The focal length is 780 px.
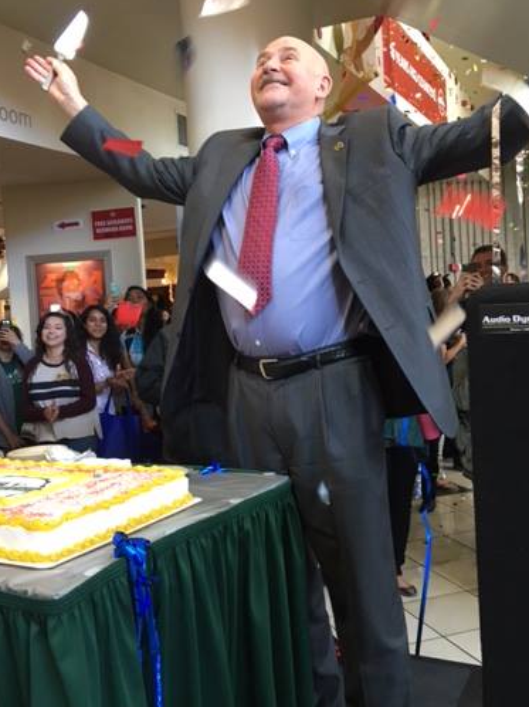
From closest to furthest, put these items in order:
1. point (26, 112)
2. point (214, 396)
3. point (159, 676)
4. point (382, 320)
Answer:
1. point (159, 676)
2. point (382, 320)
3. point (214, 396)
4. point (26, 112)

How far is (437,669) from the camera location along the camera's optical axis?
2477 millimetres

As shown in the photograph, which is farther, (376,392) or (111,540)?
(376,392)

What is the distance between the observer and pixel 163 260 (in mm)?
17954

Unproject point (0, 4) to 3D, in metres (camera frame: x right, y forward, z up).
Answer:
(-1.73, 4.99, 2.28)

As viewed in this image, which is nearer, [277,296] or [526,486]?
[526,486]

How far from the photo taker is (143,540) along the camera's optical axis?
4.09 feet

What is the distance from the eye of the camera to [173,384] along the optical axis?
192 centimetres

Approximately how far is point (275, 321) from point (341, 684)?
114 cm

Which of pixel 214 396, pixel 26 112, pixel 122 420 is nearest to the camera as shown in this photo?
pixel 214 396

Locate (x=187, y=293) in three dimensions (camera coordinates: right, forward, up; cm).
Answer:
(-18, 183, 14)

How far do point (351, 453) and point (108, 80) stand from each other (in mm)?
5609

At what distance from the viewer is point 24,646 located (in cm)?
108

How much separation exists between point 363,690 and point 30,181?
666 centimetres

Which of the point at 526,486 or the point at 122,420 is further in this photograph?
the point at 122,420

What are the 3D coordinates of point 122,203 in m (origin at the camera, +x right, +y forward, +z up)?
(-1.36, 7.36, 1.43)

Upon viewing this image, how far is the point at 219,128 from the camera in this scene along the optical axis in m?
4.18

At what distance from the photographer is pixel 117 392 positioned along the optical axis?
4.46 metres

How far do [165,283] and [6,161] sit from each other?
12.3 meters

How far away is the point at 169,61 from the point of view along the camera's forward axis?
610cm

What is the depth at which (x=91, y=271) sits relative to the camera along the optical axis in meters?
7.45

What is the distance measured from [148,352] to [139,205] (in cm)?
379

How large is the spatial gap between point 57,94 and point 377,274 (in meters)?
0.95
